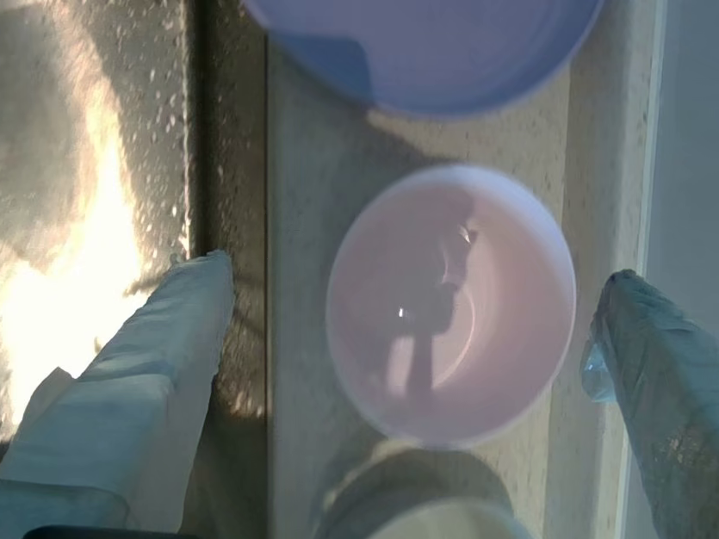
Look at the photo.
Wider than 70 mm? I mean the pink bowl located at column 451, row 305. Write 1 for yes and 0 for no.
1
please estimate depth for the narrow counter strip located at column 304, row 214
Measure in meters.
0.265 m.
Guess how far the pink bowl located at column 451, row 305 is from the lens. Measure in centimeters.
29.6 cm.
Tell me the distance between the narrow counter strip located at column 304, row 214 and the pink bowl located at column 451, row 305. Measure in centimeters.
9.1 cm.
